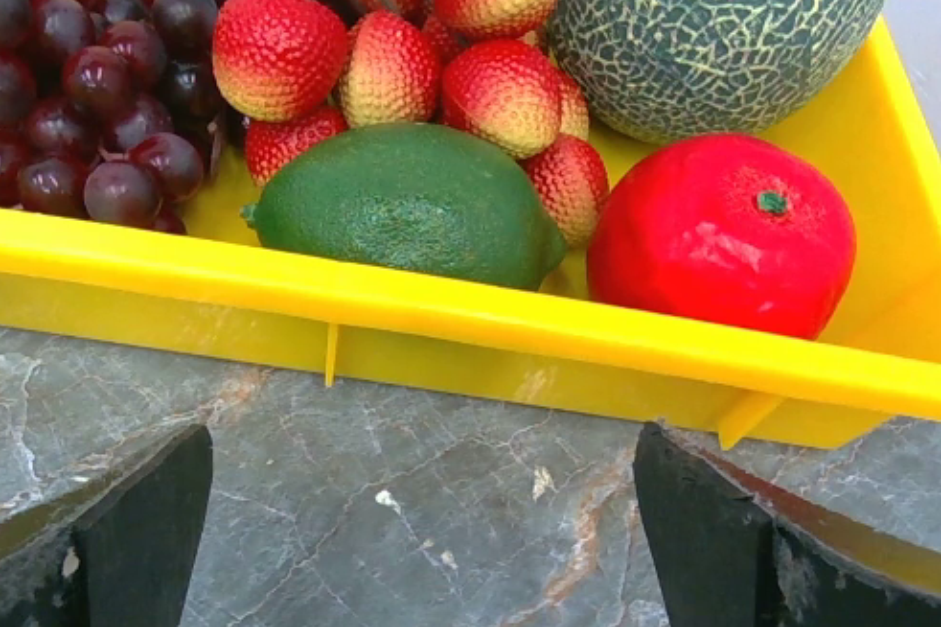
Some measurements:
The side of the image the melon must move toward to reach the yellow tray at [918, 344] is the right.
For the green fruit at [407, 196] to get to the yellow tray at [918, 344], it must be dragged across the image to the right.
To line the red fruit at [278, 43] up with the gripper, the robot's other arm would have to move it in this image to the right.
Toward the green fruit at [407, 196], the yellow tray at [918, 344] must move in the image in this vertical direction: up.
